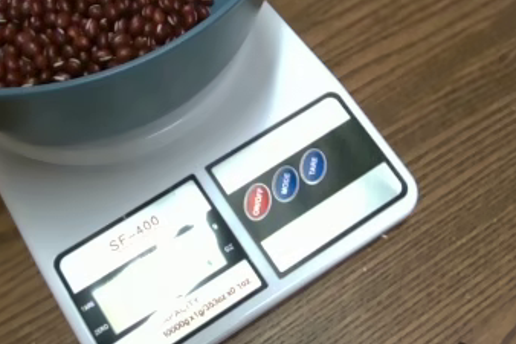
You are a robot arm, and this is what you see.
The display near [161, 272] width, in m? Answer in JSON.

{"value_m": 0.068}

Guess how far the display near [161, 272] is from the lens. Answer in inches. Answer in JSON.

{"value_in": 7.8}

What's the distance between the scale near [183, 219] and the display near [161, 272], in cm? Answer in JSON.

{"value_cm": 2.4}

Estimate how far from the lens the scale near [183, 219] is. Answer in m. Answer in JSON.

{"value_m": 0.205}

